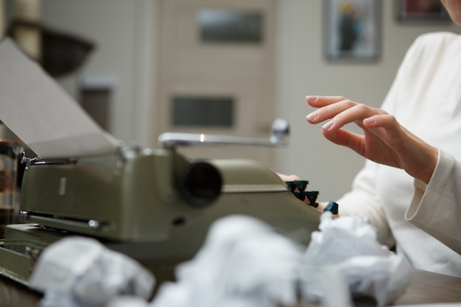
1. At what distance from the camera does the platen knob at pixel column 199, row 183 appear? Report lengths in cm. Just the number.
71.1
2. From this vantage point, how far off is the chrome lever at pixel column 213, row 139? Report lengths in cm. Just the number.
70.9
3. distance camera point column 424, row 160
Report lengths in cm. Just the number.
91.5
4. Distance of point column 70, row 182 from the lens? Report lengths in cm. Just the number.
77.3
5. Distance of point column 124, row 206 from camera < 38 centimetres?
No.
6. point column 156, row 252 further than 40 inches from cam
No.
